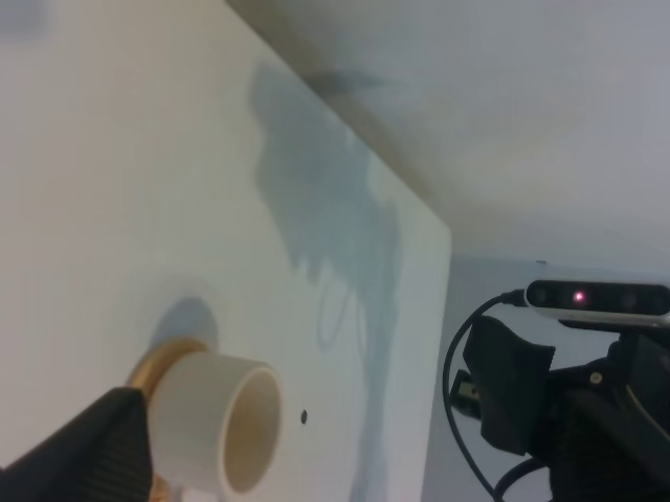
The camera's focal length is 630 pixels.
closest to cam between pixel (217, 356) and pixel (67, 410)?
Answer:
pixel (67, 410)
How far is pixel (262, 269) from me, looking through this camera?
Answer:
roughly 13.6 inches
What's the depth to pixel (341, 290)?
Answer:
roughly 18.2 inches
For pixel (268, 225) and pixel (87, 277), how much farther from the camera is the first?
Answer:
roughly 4.8 inches
